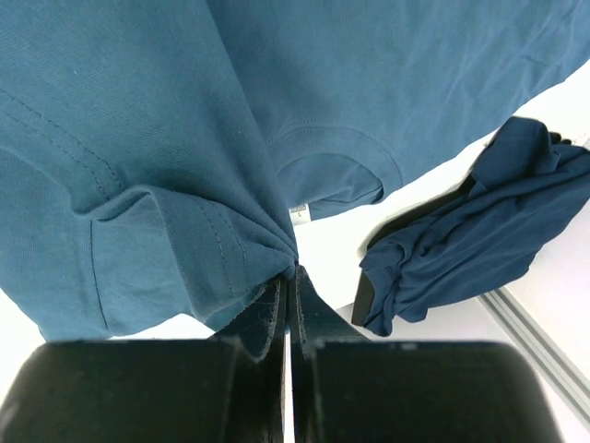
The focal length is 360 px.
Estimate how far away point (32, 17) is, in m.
0.111
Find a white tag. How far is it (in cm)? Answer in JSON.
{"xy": [300, 214], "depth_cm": 26.2}
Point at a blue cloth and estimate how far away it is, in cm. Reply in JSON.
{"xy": [477, 244], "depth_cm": 33.5}
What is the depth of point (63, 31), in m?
0.116
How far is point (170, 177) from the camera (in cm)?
15.2
